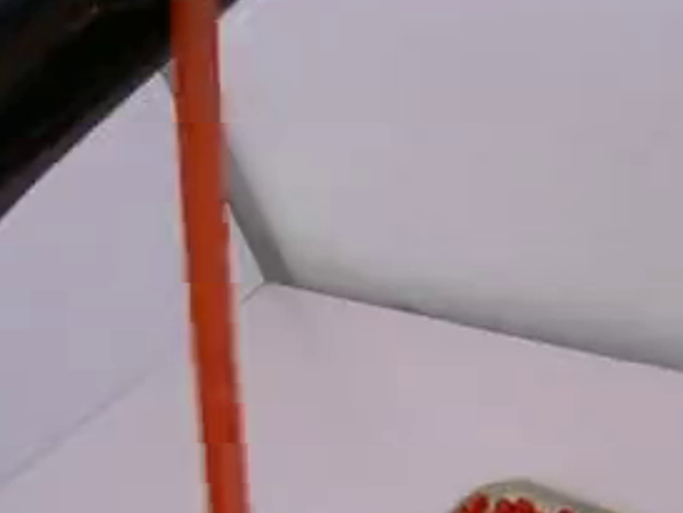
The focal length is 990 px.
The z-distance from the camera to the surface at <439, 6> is 633 millimeters.
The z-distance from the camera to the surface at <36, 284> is 818 millimeters.
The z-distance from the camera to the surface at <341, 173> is 805 millimeters.
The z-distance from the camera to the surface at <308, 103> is 788 millimeters.
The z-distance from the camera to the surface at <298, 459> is 677 millimeters.
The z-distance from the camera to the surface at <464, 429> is 637 millimeters.
